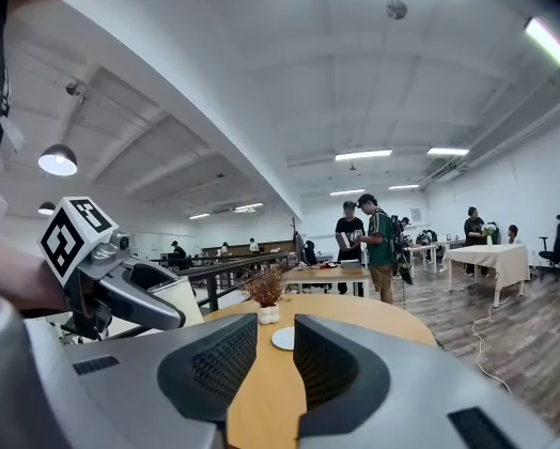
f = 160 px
Q1. In three-dimensional space, how far apart are the surface at x=277, y=386 and the dish at x=283, y=338 in feet?
A1. 0.7

Q2. In this picture, how far from the camera is the dish at x=283, y=338 in feet?
A2. 1.6

Q3. what is distance of the surface at x=164, y=128 to the camera
(Unit: feet)
A3. 8.7

Q4. Which is closer to where the photo was taken from, the surface at x=277, y=386 or the surface at x=328, y=243?
A4. surface at x=277, y=386

